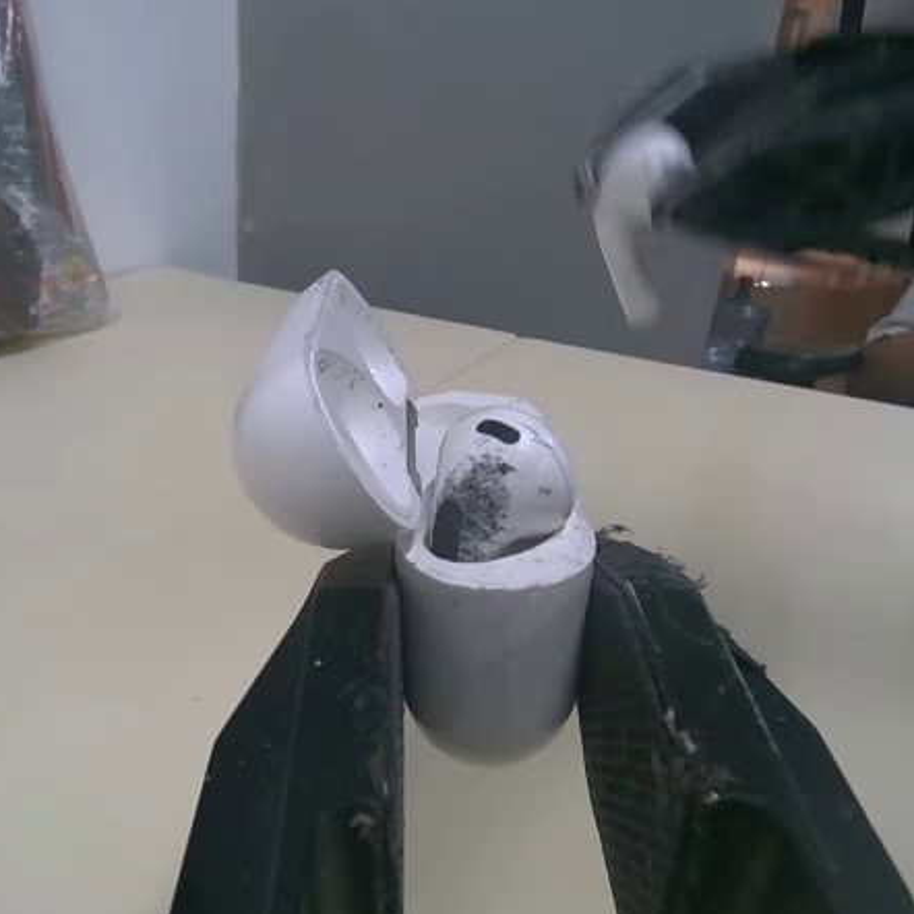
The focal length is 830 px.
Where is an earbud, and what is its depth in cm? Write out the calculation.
Location: (505, 486)
Opposite edges: (433, 484), (573, 484)
Size in pixels = 573 - 433 = 140 px
Actual size ≈ 1.4 cm
Distance = focal length · actual size / size in pixels = 830 · 1.4 / 140 = 8.3 cm
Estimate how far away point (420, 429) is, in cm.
8.7
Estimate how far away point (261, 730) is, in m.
0.06
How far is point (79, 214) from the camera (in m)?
0.58
